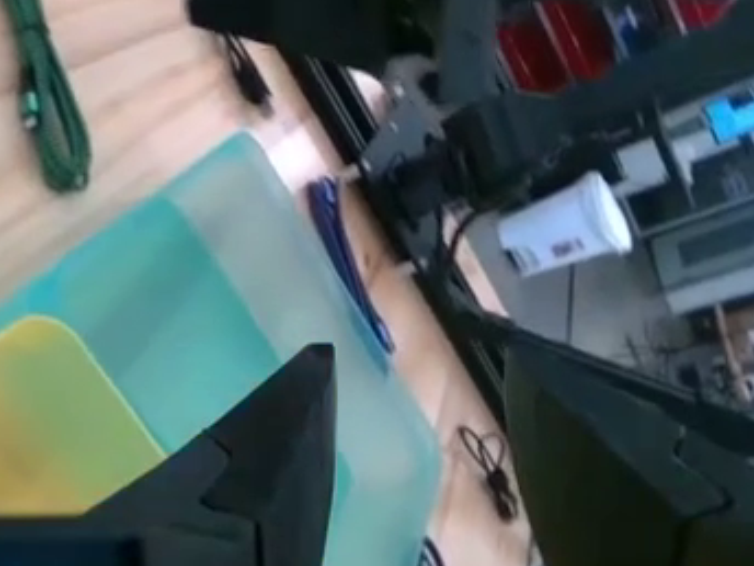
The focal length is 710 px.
Q1. Between saying the translucent teal plastic bin at column 196, row 292 is on the photo's right and saying it is on the photo's left, which is the mistake, the first or the second?
A1. The first.

Q2. Suppose the yellow bin at column 20, row 439 gets bumped leftward in the photo. Does that move it toward the centre?
A2. No.

